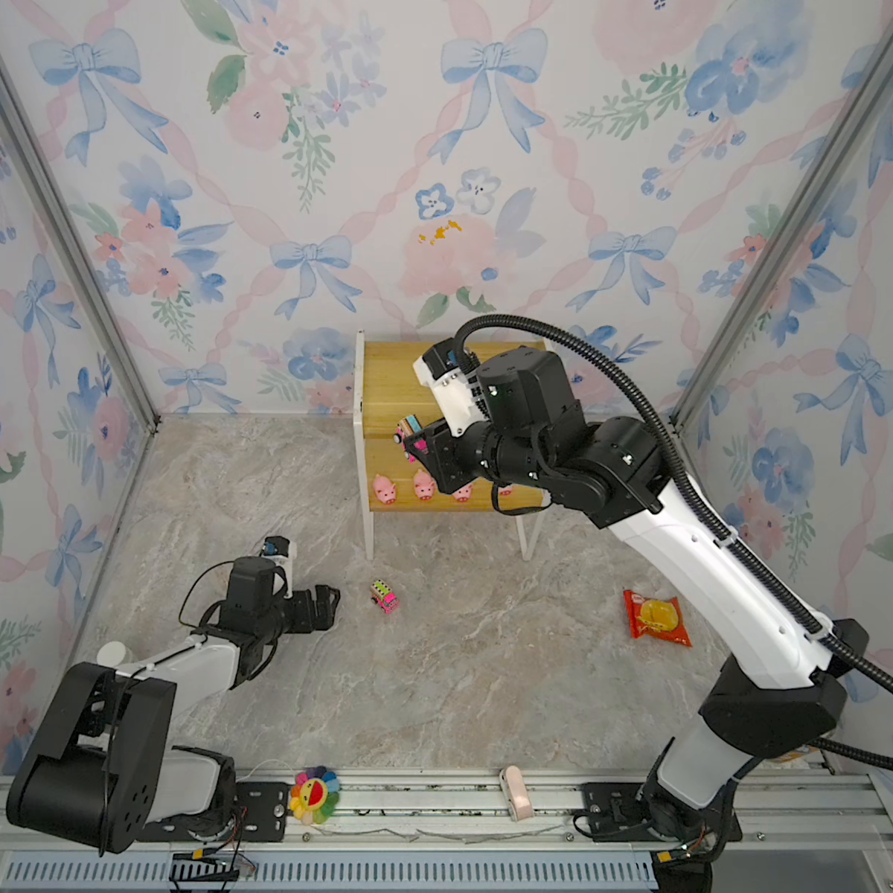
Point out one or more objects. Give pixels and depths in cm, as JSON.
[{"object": "pink eraser block", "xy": [523, 805], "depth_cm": 74.4}, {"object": "aluminium base rail frame", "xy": [295, 833], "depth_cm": 74.3}, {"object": "rainbow flower plush", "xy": [315, 792], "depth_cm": 76.6}]
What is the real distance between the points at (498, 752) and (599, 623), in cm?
27.8
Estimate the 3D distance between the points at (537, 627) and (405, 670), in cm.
23.3
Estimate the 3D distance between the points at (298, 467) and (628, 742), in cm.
74.8
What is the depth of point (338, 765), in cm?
79.9
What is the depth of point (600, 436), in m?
0.45
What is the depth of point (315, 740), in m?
0.82
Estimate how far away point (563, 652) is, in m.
0.90
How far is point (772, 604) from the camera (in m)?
0.42
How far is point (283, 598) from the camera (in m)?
0.81
